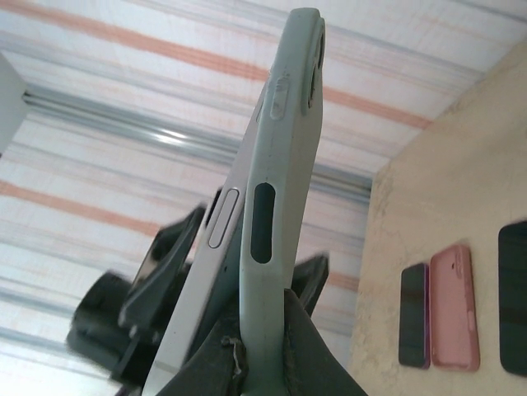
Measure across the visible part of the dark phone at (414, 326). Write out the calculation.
Actual size ≈ 14.3 cm
Endpoints: (414, 266), (414, 366)
Size in the image = 366 − 266 = 100 px
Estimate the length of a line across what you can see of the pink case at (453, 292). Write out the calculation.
Actual size ≈ 15.0 cm
Endpoints: (452, 246), (455, 369)
Size in the image = √((455 − 452)² + (369 − 246)²) = 123 px
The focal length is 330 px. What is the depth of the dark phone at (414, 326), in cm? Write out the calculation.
Depth = focal length × actual size / size in the image = 330 × 14.3 / 100 = 47.2 cm
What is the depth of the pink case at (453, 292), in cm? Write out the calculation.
Depth = focal length × actual size / size in the image = 330 × 15.0 / 123 = 40.2 cm
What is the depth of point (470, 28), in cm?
42.6
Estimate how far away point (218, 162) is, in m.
0.871
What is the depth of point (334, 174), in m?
0.860
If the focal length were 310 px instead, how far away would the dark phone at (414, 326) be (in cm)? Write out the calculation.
Depth = focal length × actual size / size in the image = 310 × 14.3 / 100 = 44.3 cm
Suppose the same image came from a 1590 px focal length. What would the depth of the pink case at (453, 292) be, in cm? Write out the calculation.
Depth = focal length × actual size / size in the image = 1590 × 15.0 / 123 = 193.9 cm
